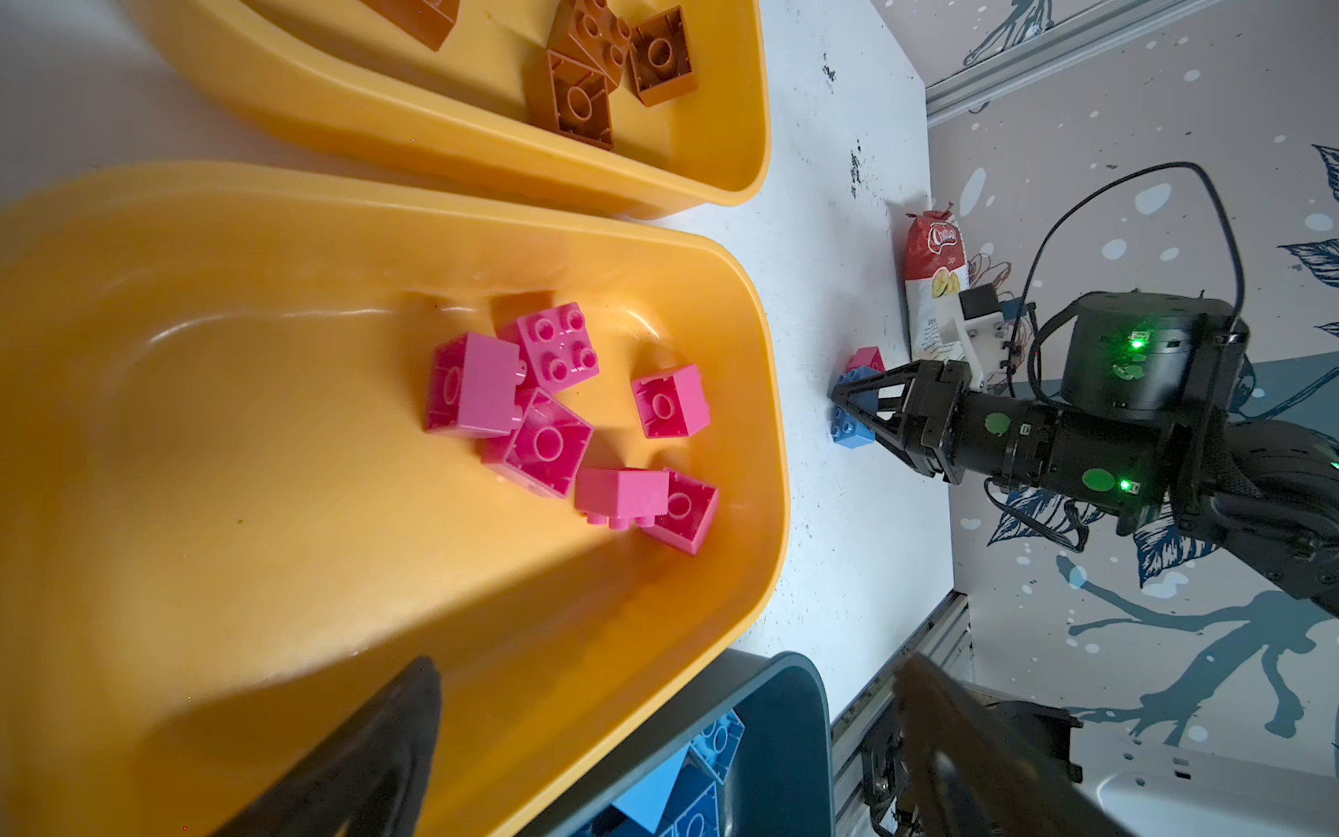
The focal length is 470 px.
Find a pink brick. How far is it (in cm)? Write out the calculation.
Pixel: (476, 364)
Endpoints: (471, 438), (481, 335)
Span in the image = √((481 − 471)² + (438 − 335)²) = 103 px
Actual span ≈ 3.3 cm
Depth = focal length × actual span / span in the image = 470 × 3.3 / 103 = 15.1 cm
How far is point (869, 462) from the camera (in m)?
0.49
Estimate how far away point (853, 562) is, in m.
0.45
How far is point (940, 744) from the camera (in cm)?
8.0
